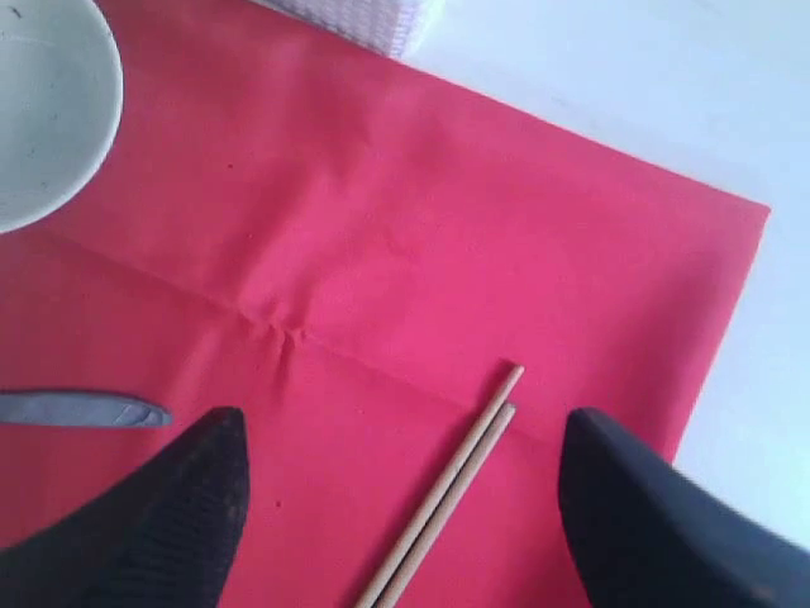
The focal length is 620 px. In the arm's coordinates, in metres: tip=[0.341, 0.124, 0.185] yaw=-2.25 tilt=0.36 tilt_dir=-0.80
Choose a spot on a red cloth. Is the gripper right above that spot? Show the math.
Red cloth: pixel (319, 237)
Spot straight below the gripper: (380, 345)
Gap right in the picture ≈ -0.032 m
Gap up in the picture ≈ 0.055 m
Picture right, in the arm's axes = (cos(yaw), sin(yaw)) = (cos(-2.25), sin(-2.25)) = (-0.628, -0.778)
Picture up, in the arm's axes = (-sin(yaw), cos(yaw)) = (0.778, -0.628)
Move = gap right * picture right + gap up * picture up = -0.032 * (-0.628, -0.778) + 0.055 * (0.778, -0.628) = (0.063, -0.010) m
Goal = tip + move = (0.341, 0.124) + (0.063, -0.010) = (0.404, 0.114) m
Distance to move = sqrt(0.063^2 + (-0.010)^2) = 0.064 m
Lined up (within 0.02 m)? 0.064 >= 0.02, so no
